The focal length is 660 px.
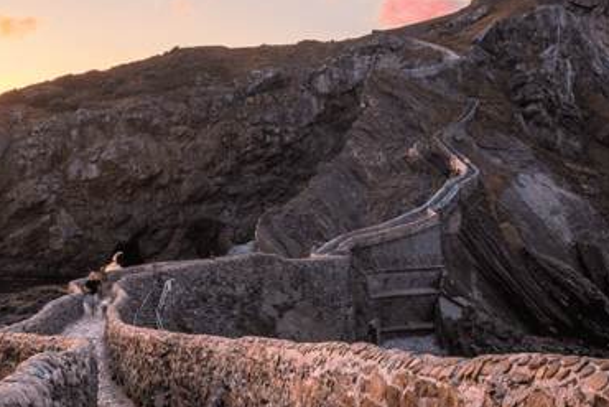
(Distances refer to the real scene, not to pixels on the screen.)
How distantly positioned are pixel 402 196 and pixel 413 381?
3926 centimetres

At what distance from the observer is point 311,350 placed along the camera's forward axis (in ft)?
26.2

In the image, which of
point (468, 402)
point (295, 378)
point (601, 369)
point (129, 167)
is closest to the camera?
point (601, 369)

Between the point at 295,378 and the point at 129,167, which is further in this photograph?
the point at 129,167

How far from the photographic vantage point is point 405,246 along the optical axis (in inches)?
1350

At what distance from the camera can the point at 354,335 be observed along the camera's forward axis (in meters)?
32.4

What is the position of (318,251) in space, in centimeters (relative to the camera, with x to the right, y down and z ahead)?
(81, 243, 3358)

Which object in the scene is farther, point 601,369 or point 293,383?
point 293,383

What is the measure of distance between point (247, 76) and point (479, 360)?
78.3 m

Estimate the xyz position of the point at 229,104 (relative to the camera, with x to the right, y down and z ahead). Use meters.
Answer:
(-8.51, -11.63, 79.85)

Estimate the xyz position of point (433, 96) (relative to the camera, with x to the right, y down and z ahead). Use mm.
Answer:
(11652, -9534, 58184)

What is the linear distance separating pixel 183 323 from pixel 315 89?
52612 millimetres

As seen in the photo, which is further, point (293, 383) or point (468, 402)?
point (293, 383)

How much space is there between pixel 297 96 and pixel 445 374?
73.7 m

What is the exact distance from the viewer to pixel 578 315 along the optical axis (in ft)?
118

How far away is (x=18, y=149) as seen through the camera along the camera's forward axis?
7736 cm

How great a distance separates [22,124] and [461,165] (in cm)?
5569

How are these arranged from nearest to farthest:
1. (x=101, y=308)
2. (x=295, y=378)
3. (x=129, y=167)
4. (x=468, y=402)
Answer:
1. (x=468, y=402)
2. (x=295, y=378)
3. (x=101, y=308)
4. (x=129, y=167)

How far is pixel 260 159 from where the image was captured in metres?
77.4

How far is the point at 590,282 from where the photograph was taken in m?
37.6

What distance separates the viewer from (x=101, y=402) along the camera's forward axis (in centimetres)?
1409

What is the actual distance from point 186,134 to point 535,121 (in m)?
39.8

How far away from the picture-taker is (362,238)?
3374 cm
